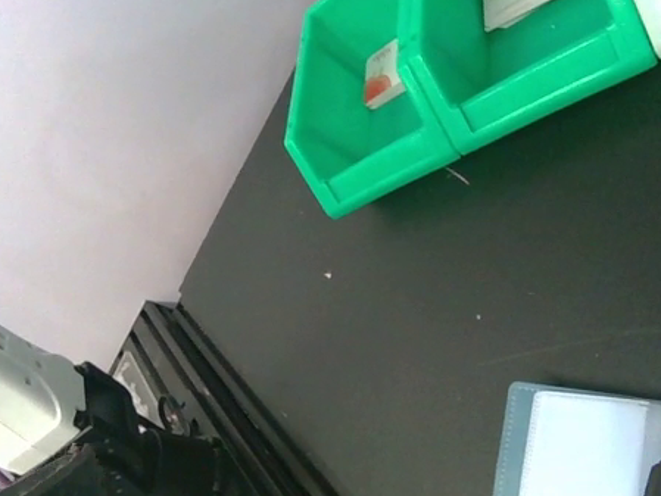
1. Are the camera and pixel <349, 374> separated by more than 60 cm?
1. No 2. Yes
1
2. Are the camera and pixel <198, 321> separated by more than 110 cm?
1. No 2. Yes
1
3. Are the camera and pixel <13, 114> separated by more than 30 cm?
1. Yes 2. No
1
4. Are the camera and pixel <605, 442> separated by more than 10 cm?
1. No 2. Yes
2
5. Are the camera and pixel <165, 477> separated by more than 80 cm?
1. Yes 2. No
2
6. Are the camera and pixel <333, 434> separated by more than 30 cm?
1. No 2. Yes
2
